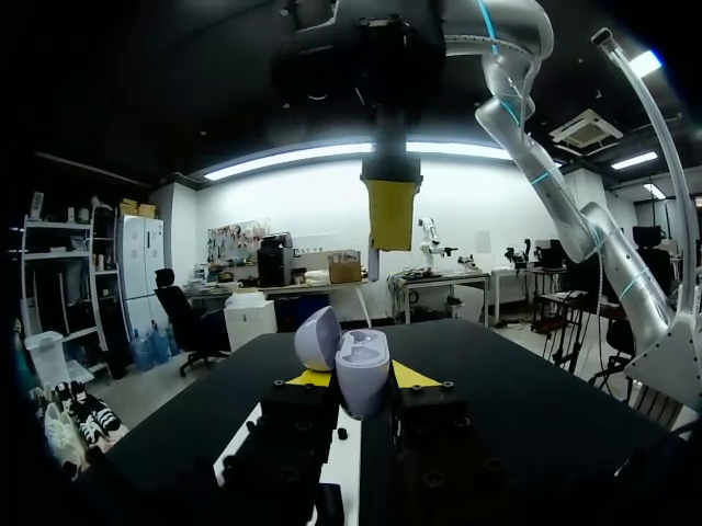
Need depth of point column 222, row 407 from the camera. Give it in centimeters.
27
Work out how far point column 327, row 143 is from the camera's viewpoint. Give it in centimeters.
278
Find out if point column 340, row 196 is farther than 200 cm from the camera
yes
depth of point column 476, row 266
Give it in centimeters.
234
